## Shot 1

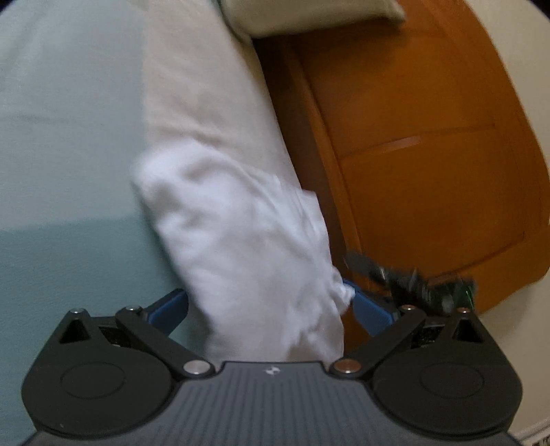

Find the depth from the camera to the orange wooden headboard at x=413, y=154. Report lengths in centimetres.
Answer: 42.9 centimetres
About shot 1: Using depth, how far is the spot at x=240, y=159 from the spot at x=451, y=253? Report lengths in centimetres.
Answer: 42.3 centimetres
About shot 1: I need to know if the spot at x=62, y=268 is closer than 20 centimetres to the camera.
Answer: yes
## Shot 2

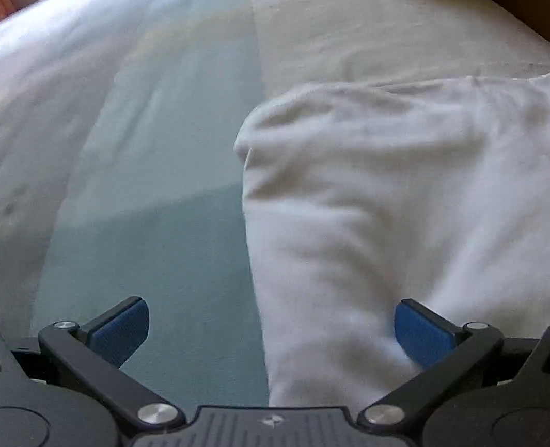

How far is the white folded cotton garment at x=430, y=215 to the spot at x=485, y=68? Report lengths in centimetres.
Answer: 21.2 centimetres
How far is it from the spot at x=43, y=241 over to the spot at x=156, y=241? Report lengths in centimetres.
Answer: 10.3 centimetres
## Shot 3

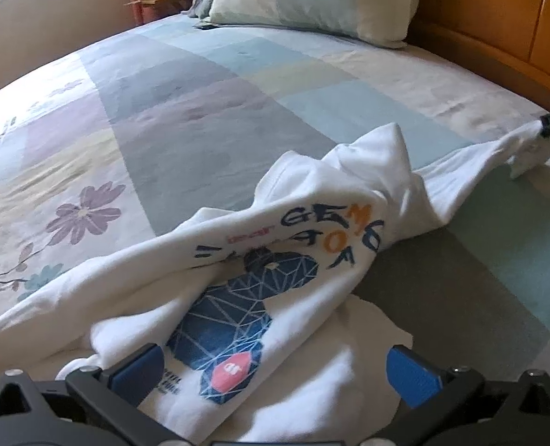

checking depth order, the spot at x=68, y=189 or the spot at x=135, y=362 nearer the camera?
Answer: the spot at x=135, y=362
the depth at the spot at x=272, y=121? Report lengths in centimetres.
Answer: 47.0 centimetres
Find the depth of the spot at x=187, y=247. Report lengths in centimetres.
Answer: 21.5 centimetres
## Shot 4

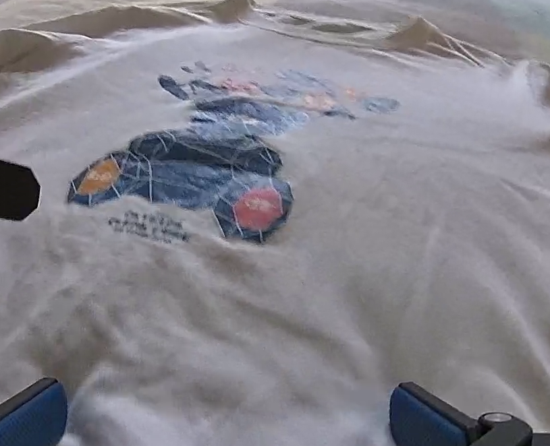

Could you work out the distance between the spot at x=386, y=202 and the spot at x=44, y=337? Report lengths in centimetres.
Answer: 14.8 centimetres
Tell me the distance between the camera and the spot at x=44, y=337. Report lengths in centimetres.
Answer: 15.3 centimetres
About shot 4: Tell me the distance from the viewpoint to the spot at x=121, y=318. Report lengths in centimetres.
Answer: 16.2 centimetres
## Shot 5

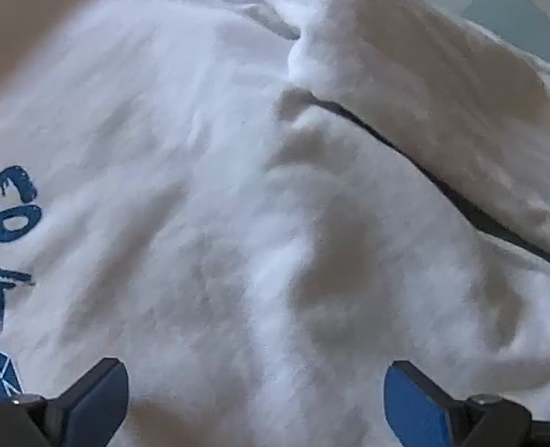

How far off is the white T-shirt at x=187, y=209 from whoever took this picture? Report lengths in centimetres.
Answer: 19.8 centimetres
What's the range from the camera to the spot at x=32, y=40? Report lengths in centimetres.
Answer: 21.6 centimetres
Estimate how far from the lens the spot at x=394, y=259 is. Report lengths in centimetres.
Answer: 19.9 centimetres
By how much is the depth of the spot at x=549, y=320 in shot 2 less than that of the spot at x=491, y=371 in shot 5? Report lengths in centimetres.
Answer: 8.5 centimetres
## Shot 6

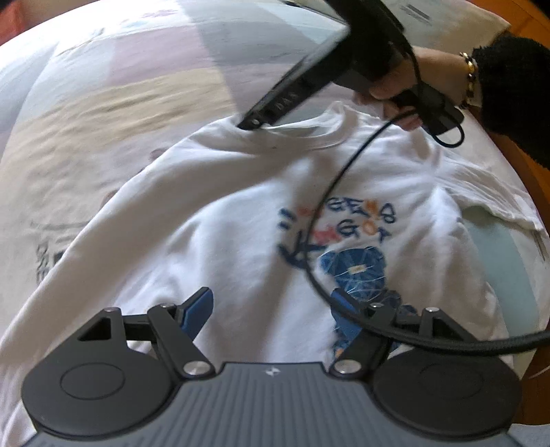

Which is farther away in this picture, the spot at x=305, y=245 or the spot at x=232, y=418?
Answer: the spot at x=305, y=245
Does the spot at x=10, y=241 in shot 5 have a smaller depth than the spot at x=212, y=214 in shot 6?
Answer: yes
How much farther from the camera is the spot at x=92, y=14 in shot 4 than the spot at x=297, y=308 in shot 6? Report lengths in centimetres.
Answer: 20.0 centimetres
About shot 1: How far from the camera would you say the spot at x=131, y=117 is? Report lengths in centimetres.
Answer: 15.6 centimetres
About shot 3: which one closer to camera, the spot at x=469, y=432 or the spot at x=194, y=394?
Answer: the spot at x=469, y=432
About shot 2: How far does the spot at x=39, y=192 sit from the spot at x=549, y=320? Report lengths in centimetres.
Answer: 35.6 centimetres
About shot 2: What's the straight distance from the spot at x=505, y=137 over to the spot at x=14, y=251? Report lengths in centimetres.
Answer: 33.9 centimetres
